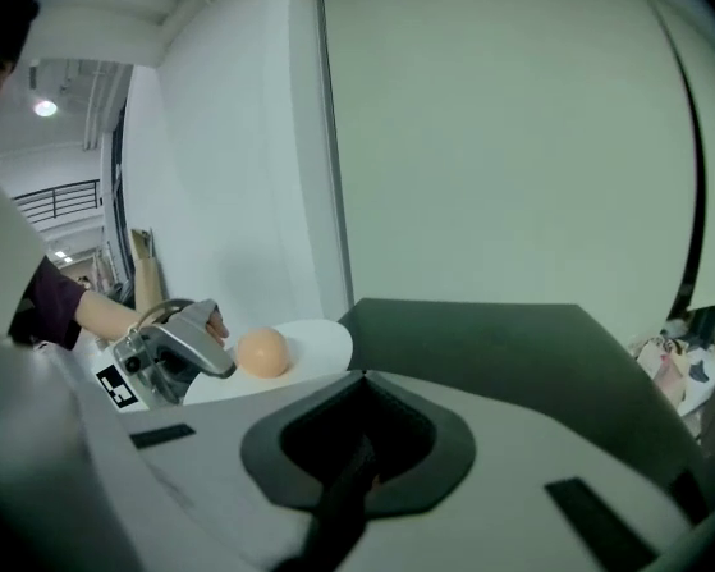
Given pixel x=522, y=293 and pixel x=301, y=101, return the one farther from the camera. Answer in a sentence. Pixel x=522, y=293 is the more distant one.
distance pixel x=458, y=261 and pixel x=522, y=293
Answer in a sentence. I'd say 22.7 centimetres.
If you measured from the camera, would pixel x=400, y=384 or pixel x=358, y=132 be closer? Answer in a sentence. Pretty sure it's pixel x=400, y=384.
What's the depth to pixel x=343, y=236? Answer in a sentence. It's roughly 60.9 centimetres from the lens.
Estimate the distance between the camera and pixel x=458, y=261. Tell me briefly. Depth: 53.3 centimetres.
